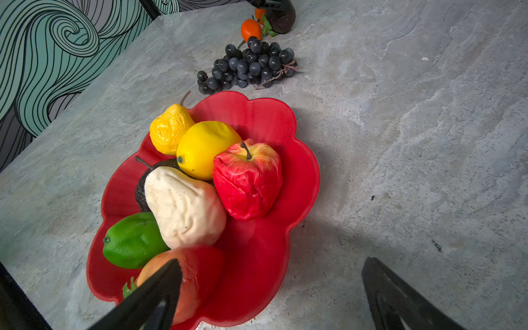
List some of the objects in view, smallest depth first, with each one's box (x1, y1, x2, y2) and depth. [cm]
red tomato: [136, 244, 224, 325], 14.7 cm
red apple: [213, 139, 282, 220], 15.8 cm
red scalloped plate: [87, 91, 320, 330], 18.1 cm
yellow lemon: [176, 121, 242, 180], 18.8 cm
yellow lemon: [150, 104, 195, 155], 22.1 cm
dark purple fruit: [269, 56, 281, 71], 27.8 cm
dark purple fruit: [249, 39, 263, 55], 27.9 cm
dark purple fruit: [257, 54, 269, 67], 28.5 cm
dark purple fruit: [249, 62, 262, 76], 28.5 cm
dark purple fruit: [237, 60, 249, 73], 29.2 cm
dark purple fruit: [225, 44, 238, 58], 29.7 cm
dark purple fruit: [229, 57, 239, 70], 29.8 cm
dark purple fruit: [218, 59, 229, 72], 30.2 cm
dark purple fruit: [211, 67, 223, 80], 31.4 cm
dark purple fruit: [207, 77, 219, 90], 32.2 cm
small orange fruit: [241, 19, 262, 42], 37.3 cm

